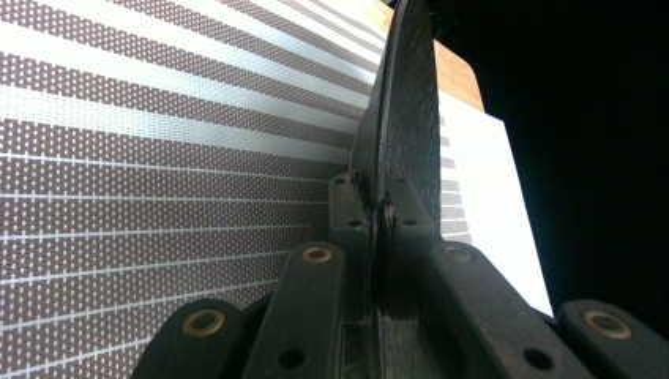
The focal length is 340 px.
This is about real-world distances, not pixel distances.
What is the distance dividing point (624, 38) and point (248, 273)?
1248 millimetres

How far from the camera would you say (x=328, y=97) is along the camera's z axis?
221mm

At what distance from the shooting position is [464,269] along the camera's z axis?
2.63 inches

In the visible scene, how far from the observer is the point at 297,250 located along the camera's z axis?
7.5 centimetres

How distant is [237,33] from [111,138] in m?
0.089

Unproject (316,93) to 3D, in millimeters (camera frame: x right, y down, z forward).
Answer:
(-11, -59, 213)

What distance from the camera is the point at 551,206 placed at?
41.03 inches

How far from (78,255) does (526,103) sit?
1.252 m

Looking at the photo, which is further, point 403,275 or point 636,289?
point 636,289

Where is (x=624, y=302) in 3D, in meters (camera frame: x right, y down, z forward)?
(0.786, 0.305, 0.917)

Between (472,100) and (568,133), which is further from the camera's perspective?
(568,133)

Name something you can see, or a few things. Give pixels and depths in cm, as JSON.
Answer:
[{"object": "placemat", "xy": [158, 158], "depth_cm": 13.5}]

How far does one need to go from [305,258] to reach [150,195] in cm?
8.7

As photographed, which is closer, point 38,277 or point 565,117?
point 38,277

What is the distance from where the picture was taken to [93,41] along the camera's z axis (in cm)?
12.9

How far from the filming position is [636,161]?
2.989 ft

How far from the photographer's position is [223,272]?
14.3 cm

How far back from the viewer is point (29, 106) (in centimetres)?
11.0
